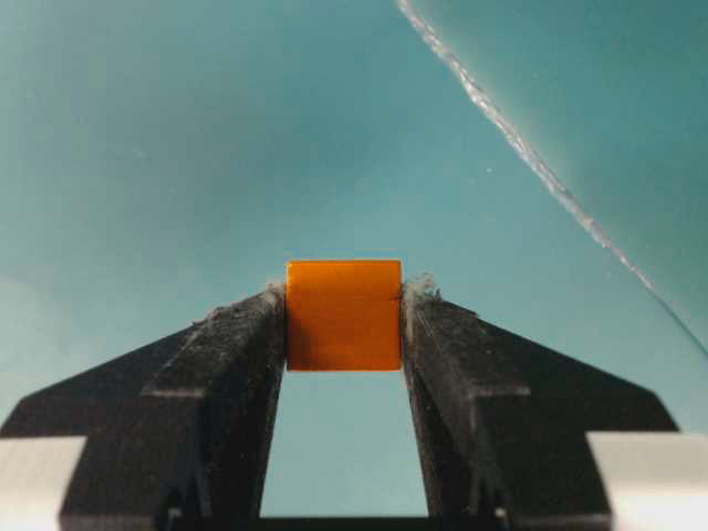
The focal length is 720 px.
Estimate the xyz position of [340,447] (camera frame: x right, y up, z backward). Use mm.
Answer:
(-4, -68, -285)

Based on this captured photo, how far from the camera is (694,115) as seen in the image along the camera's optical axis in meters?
0.274

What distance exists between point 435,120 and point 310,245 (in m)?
0.071

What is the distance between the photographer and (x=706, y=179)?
0.900 ft

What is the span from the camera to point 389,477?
284 millimetres

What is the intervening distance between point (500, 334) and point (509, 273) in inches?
6.67

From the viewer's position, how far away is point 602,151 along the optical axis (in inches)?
11.03

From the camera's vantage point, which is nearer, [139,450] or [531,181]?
[139,450]

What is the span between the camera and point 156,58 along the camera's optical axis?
295 mm

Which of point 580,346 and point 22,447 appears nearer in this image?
point 22,447

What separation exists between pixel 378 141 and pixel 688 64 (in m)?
0.121

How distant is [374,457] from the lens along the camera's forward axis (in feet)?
0.932

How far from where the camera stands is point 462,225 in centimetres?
28.7

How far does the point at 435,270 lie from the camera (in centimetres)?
28.7

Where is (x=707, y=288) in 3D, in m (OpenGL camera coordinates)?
(0.138, -0.005, -0.278)

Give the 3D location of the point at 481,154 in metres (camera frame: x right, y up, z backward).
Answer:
(0.053, 0.049, -0.288)

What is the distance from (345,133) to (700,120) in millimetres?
136

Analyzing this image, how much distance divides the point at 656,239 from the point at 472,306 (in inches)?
2.97

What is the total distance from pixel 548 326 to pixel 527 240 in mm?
35

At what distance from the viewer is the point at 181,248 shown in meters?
0.292

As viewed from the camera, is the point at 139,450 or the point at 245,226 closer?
the point at 139,450
